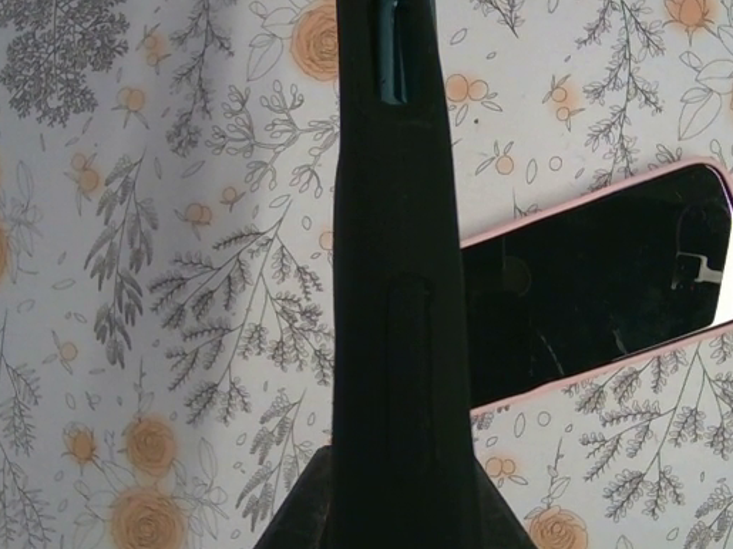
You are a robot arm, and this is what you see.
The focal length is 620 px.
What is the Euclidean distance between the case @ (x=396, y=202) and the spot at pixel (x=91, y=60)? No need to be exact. They're about 31 cm apart.
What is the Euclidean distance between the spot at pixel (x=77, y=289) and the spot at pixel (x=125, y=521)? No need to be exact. They're about 12 cm apart.
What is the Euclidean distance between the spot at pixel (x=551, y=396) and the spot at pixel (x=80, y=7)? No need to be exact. They're about 30 cm apart.
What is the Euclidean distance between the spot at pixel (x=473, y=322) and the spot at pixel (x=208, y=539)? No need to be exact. They're about 17 cm apart.
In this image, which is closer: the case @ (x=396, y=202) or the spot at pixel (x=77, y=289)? It's the case @ (x=396, y=202).
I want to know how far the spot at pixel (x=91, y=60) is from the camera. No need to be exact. Depth: 32 cm.
